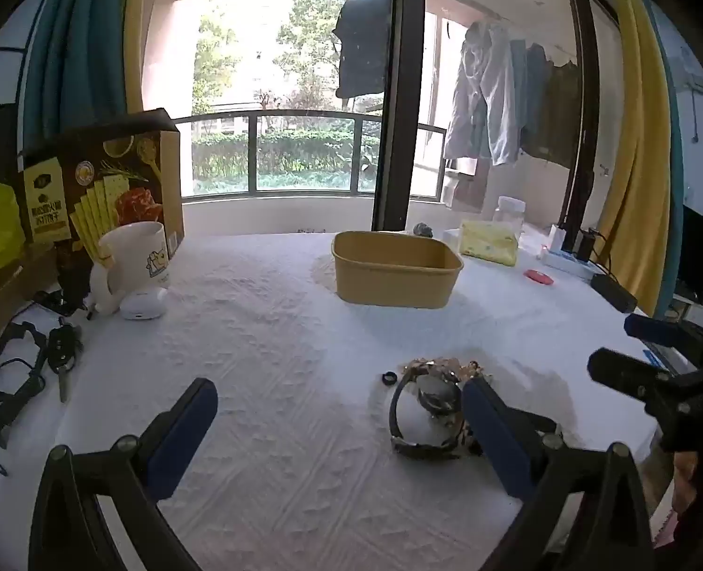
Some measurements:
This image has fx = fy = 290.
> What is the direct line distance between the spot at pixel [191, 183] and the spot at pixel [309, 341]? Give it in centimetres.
204.2
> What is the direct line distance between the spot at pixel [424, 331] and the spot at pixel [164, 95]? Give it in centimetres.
227.0
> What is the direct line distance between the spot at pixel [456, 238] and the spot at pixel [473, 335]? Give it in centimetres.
34.6
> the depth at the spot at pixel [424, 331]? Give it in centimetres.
31.0
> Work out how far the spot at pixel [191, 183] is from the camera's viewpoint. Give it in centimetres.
178.3
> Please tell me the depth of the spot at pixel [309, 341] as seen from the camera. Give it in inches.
11.0
